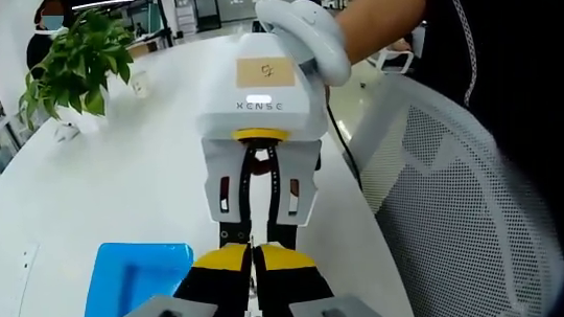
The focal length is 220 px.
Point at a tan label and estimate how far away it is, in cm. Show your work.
Pixel: (255, 71)
Opposite edges: (237, 72), (293, 71)
Apparent span = √((293 − 237)² + (72 − 71)²) = 56 px
Actual span ≈ 2.4 cm
Depth = focal length × actual span ÷ apparent span = 220 × 2.4 ÷ 56 = 9.4 cm
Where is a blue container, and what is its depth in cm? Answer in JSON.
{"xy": [133, 272], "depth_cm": 21.6}
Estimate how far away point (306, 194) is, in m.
0.151
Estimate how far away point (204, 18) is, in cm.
552.7
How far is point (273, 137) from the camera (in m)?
0.099
